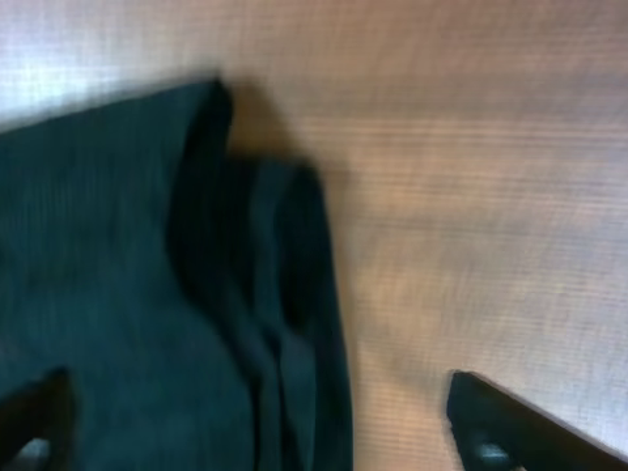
Input: distance the surface at (111, 241) and the surface at (306, 97)
Use centimetres. Answer in JSON.
Output: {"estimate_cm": 8.9}
Input: At what distance from the camera does the surface at (295, 148) appear? Use centimetres. Answer in JSON.
Output: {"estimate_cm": 15.0}
Input: How far is the surface at (306, 97) from me, looking through this camera? Use centimetres. Answer in JSON.
Output: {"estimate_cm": 14.6}
Input: How far does the surface at (206, 166) lie from the point of view of this shot? Use centimetres. Answer in JSON.
Output: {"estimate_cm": 14.5}
Input: Please report the distance between the lens and the surface at (111, 241). Use centimetres. Answer in JSON.
Output: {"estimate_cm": 15.4}
